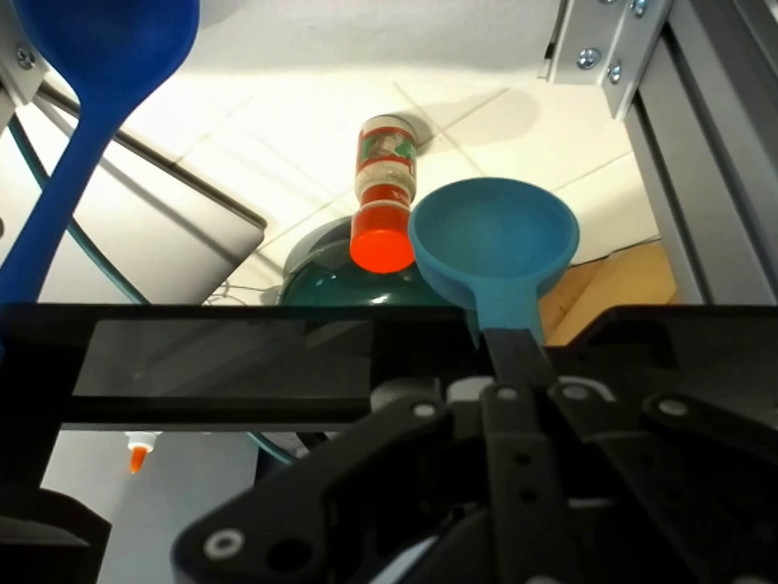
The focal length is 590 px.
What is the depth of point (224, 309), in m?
0.171
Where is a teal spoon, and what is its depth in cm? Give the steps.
Position in the image: (493, 226)
Edges: (409, 221), (559, 278)
Apparent size = sqrt((559 - 409)**2 + (278 - 221)**2) = 160 px
Actual size ~ 5.9 cm
Distance = focal length * actual size / apparent size = 590 * 5.9 / 160 = 21.8 cm
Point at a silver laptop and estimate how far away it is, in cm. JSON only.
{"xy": [165, 219], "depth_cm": 51.2}
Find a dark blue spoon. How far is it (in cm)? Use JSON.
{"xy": [109, 48], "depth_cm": 29.7}
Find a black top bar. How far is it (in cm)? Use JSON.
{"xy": [222, 357], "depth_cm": 18.9}
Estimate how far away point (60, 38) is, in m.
0.291
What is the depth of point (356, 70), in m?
0.339
